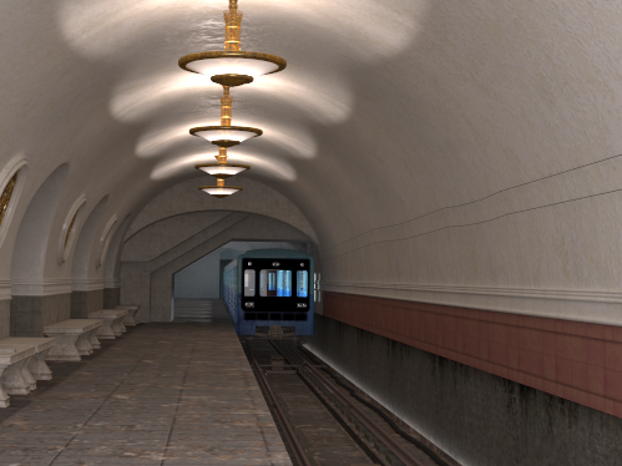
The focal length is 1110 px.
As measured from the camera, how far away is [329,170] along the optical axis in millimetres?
20245

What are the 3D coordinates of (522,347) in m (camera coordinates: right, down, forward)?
(2.05, 1.10, 10.98)

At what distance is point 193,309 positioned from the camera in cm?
4371

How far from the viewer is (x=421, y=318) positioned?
1616cm

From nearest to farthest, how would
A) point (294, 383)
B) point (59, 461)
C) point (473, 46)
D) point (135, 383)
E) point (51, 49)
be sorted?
point (59, 461)
point (473, 46)
point (51, 49)
point (135, 383)
point (294, 383)

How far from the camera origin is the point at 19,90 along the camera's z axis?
10351 mm

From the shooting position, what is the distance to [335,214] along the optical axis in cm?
2369

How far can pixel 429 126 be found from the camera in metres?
12.4

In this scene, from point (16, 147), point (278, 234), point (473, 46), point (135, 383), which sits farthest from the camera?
point (278, 234)

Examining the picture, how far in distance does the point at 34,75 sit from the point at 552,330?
5357 mm

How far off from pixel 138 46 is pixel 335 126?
4.96m

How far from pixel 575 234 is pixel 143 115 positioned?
28.4ft

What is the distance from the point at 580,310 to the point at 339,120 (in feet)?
23.2

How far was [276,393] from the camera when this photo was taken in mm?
22785

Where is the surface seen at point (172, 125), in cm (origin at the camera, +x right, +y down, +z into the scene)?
(-234, -183, 1856)

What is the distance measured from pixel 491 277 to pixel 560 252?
243cm

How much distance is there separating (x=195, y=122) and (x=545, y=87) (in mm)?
11048

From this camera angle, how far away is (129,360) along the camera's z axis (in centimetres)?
1682

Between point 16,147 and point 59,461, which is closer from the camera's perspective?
point 59,461

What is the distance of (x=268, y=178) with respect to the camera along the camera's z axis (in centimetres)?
2762

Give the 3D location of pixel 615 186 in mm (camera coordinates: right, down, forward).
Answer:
(2193, -343, 8181)

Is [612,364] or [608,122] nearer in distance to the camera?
[608,122]

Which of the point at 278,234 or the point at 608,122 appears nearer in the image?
the point at 608,122
